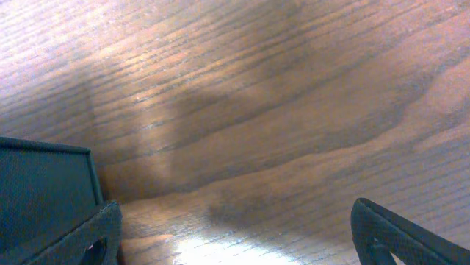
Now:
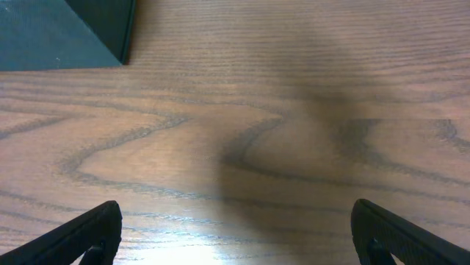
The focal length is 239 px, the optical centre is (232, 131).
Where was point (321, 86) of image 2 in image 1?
out of view
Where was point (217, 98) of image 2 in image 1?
out of view
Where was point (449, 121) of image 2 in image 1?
out of view
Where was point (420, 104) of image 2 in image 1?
out of view
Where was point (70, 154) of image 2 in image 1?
out of view
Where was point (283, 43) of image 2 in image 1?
out of view
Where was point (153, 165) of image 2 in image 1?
out of view
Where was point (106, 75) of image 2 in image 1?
out of view
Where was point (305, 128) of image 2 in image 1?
out of view
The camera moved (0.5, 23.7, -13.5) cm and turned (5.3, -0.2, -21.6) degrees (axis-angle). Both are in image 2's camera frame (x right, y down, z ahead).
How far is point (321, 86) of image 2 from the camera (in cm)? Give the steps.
In image 1: out of view, so can't triangulate
Depth ≈ 20.6 cm
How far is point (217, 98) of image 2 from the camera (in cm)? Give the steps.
In image 1: out of view, so can't triangulate
Depth ≈ 20.9 cm
